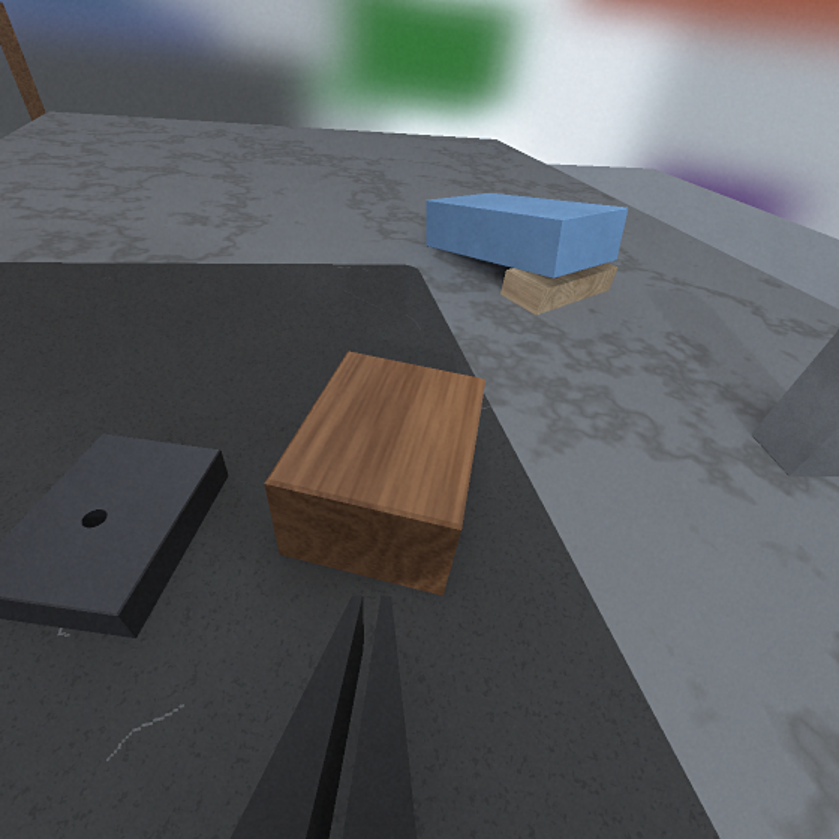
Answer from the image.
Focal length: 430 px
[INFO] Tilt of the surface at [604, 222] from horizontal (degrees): 79 degrees
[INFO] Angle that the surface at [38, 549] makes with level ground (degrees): 0 degrees
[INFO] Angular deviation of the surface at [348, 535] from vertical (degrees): 0 degrees
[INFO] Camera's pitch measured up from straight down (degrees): 48 degrees
